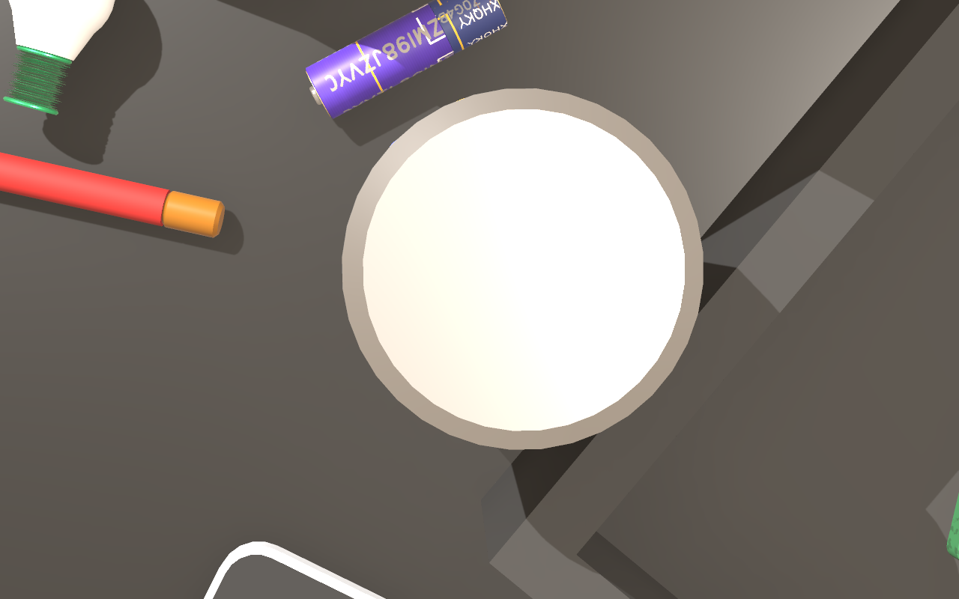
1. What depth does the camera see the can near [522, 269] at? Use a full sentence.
The depth of the can near [522, 269] is 28.6 cm.
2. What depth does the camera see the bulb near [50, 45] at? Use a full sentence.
The depth of the bulb near [50, 45] is 38.3 cm.
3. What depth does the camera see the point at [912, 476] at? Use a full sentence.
The depth of the point at [912, 476] is 41.0 cm.
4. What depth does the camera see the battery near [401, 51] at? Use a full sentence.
The depth of the battery near [401, 51] is 39.1 cm.
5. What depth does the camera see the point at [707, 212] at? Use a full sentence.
The depth of the point at [707, 212] is 40.9 cm.
